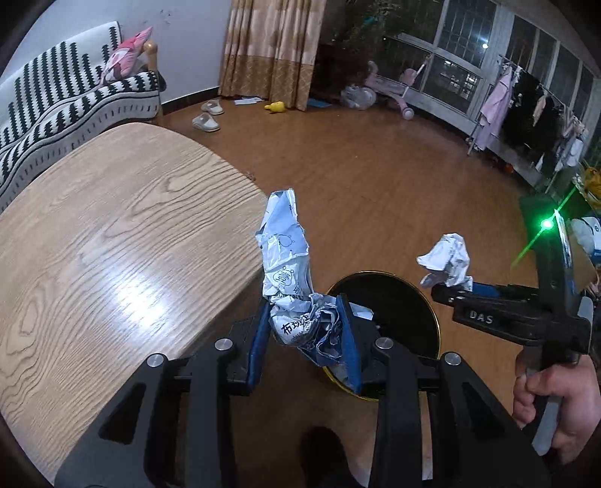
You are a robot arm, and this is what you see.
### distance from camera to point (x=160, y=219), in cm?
It's about 19.5 centimeters away.

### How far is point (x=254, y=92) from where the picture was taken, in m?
It's about 1.683 meters away.

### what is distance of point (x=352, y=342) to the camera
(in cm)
It's 8.4 centimeters away.

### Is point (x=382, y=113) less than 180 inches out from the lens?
yes

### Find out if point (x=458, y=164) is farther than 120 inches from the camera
no

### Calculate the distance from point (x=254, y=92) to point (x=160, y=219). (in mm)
The distance is about 1999 millimeters.

